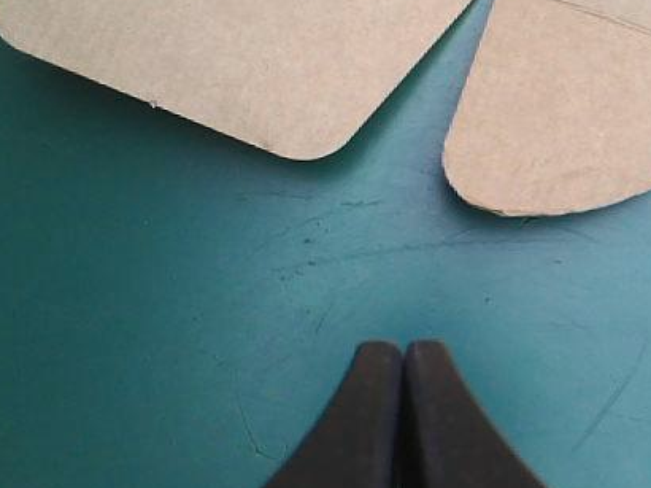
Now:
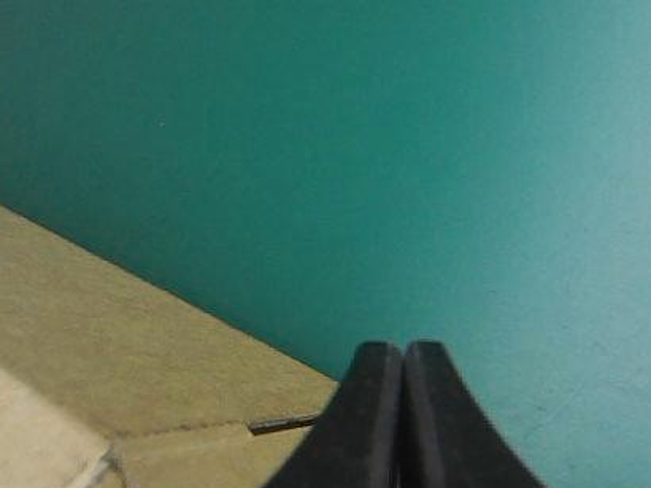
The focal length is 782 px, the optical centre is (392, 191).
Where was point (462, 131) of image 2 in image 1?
out of view
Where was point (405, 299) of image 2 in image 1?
out of view
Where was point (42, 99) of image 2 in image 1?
out of view
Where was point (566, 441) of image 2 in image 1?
out of view
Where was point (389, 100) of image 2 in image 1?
out of view
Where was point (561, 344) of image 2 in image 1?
out of view
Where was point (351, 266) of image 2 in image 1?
out of view
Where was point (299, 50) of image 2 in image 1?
out of view
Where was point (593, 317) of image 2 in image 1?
out of view
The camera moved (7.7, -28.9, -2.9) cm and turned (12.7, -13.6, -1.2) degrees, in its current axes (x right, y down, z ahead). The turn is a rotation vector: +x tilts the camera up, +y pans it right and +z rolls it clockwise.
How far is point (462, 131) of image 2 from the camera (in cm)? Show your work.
Match in image 1: out of view, so can't triangulate
Estimated depth ≈ 42.9 cm
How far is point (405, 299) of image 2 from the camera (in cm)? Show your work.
Match in image 1: out of view, so can't triangulate
Estimated depth ≈ 40.3 cm
